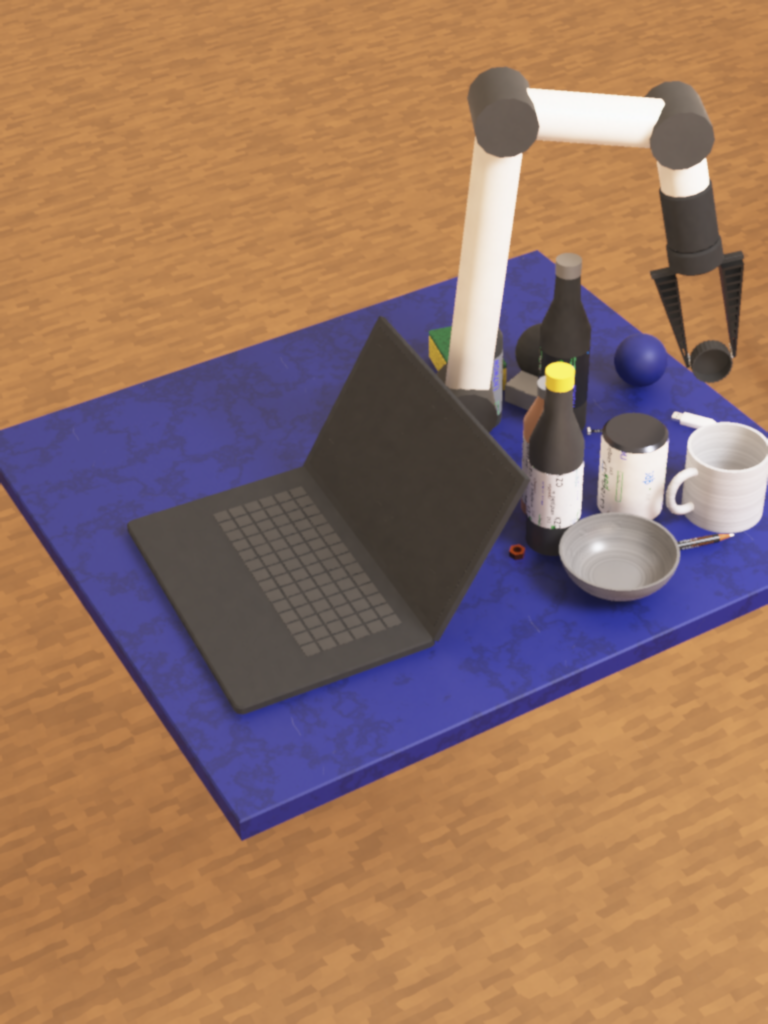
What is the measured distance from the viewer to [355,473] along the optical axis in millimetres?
2044

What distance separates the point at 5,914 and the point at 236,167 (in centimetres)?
235.9

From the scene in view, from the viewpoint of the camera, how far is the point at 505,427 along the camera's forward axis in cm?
219.8

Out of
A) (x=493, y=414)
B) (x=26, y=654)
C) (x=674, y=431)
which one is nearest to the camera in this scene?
(x=493, y=414)

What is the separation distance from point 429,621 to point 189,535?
31.2 centimetres

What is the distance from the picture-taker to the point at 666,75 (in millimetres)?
4925

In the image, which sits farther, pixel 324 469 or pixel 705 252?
pixel 324 469

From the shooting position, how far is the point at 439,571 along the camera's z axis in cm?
190.1

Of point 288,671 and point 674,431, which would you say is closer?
point 288,671

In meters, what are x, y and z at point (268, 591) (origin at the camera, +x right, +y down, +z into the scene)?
(-0.126, 0.087, 1.958)

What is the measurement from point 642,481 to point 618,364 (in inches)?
10.62

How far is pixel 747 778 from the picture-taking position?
294.9cm

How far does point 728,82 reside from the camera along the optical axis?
488.3cm

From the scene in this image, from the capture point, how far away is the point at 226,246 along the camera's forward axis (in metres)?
4.283

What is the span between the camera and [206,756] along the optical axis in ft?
5.869

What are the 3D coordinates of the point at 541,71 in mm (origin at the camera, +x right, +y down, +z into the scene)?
(434, -1215, 4961)

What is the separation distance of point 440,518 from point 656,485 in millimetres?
270
